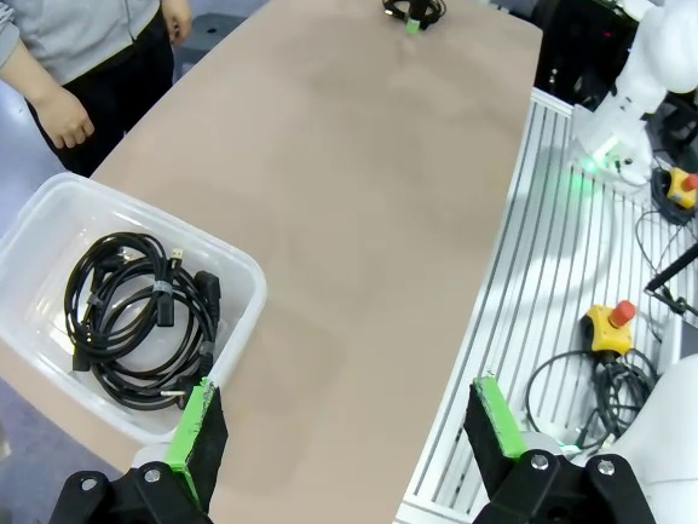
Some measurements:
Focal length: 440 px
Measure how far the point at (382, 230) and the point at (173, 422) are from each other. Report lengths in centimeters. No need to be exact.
About 36 cm
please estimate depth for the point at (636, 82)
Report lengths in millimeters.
About 723 mm
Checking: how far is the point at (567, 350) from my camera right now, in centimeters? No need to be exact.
About 70 cm
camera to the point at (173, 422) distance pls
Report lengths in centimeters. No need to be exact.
About 44 cm
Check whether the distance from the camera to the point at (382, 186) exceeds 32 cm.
Yes
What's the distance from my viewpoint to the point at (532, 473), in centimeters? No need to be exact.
About 9 cm
